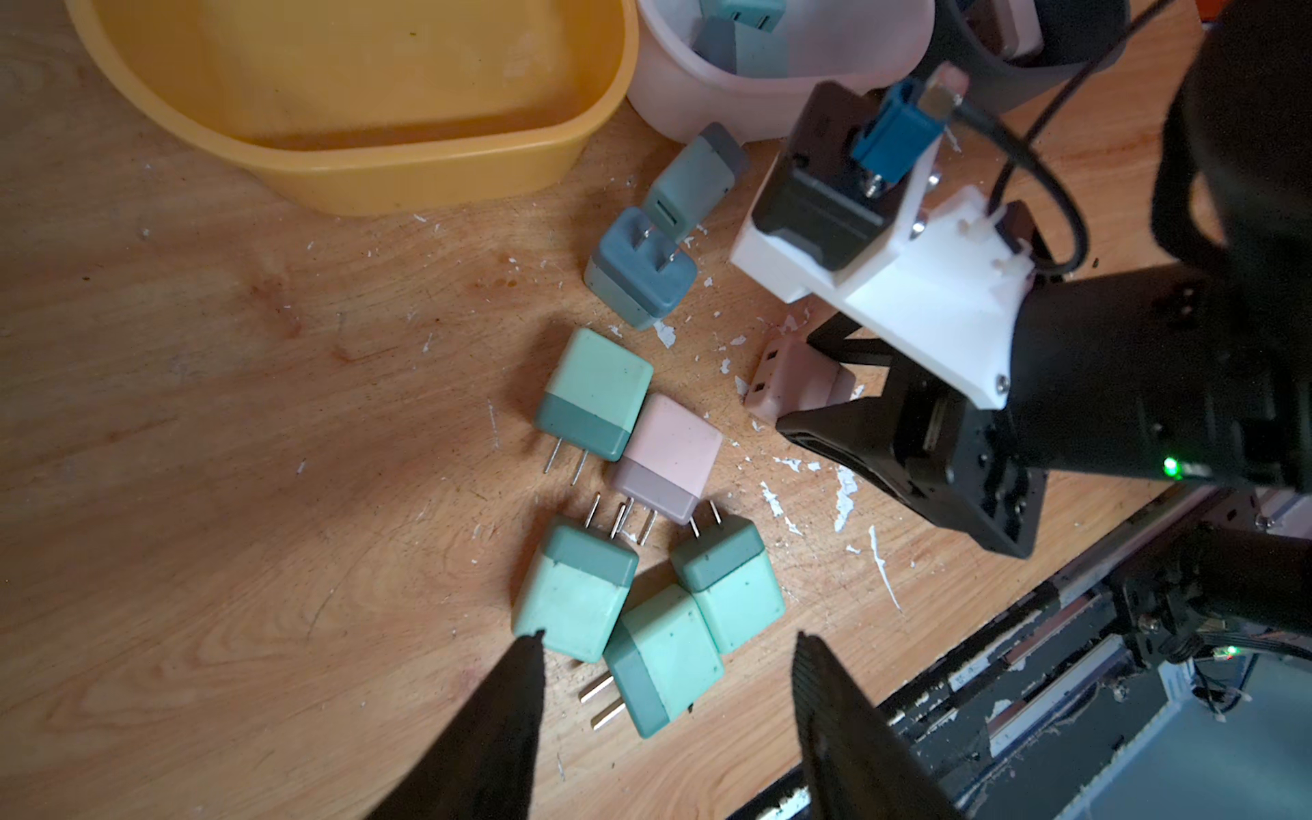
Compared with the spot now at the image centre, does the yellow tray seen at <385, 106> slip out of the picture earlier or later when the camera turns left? Later
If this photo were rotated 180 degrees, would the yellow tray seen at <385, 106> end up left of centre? No
